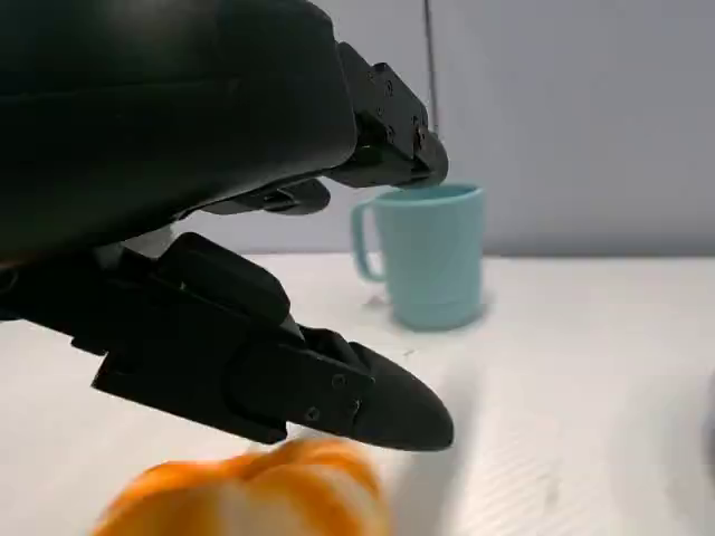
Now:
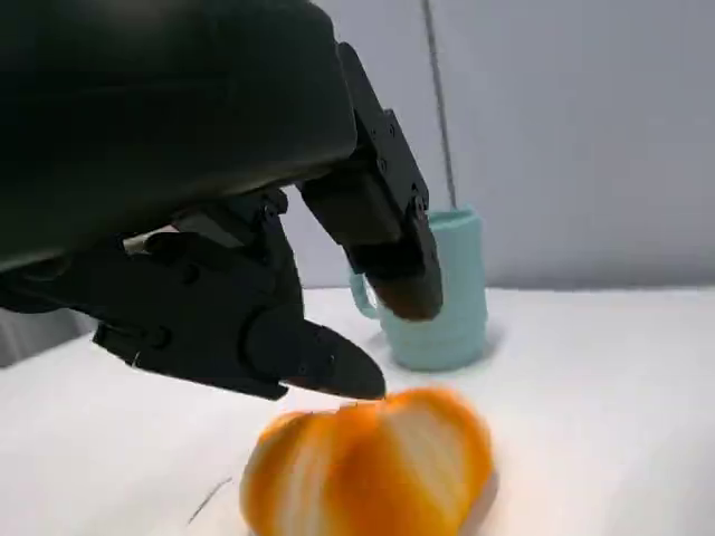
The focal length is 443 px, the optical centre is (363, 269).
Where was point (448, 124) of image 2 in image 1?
[438, 98]
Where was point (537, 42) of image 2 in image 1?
[528, 26]
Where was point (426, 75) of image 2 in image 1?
[419, 47]
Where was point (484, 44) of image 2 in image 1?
[478, 22]
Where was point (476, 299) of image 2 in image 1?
[472, 266]
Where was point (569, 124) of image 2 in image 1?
[550, 106]
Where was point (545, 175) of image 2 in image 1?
[525, 153]
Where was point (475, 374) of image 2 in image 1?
[468, 333]
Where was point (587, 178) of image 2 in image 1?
[562, 157]
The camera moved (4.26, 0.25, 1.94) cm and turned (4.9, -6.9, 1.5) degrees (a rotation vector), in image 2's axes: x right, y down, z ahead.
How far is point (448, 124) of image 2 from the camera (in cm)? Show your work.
Match in image 1: (438, 98)
Lens distortion: small
With the camera's turn undone = (438, 98) rotated by (-4.9, 6.9, -1.5) degrees = (487, 134)
Shift in x = 487 − 448 = 39 px
Pixels from centre = 487 − 363 = 124 px
Depth = (focal length × move right − pixels from centre × move ahead) ÷ shift = (443 × 4.26 − 124 × 1.94) ÷ 39 = (1887.18 − 240.56) ÷ 39 = 1646.62 ÷ 39 = 42.2 cm
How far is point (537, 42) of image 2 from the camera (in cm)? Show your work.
Match in image 1: (528, 26)
Lens distortion: small
With the camera's turn undone = (528, 26) rotated by (-4.9, 6.9, -1.5) degrees = (577, 57)
Shift in x = 577 − 537 = 40 px
Pixels from centre = 577 − 363 = 214 px
Depth = (focal length × move right − pixels from centre × move ahead) ÷ shift = (443 × 4.26 − 214 × 1.94) ÷ 40 = (1887.18 − 415.16) ÷ 40 = 1472.02 ÷ 40 = 36.8 cm
